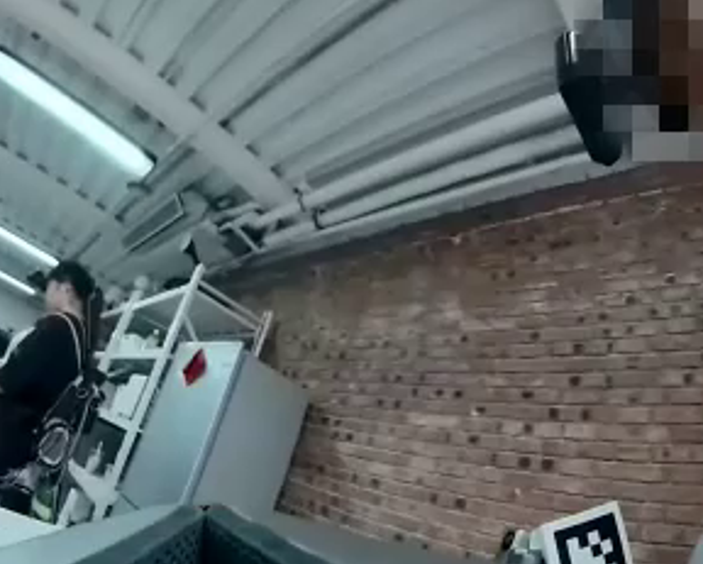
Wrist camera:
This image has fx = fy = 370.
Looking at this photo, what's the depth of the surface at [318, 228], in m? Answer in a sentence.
In camera coordinates, the surface at [318, 228] has a depth of 2.32 m.
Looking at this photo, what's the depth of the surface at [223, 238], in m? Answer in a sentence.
In camera coordinates, the surface at [223, 238] has a depth of 2.74 m.
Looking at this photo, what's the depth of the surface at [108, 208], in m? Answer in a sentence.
In camera coordinates, the surface at [108, 208] has a depth of 3.17 m.
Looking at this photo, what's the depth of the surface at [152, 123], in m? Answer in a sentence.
In camera coordinates, the surface at [152, 123] has a depth of 2.22 m.
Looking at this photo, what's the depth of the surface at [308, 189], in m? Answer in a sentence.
In camera coordinates, the surface at [308, 189] has a depth of 2.23 m.
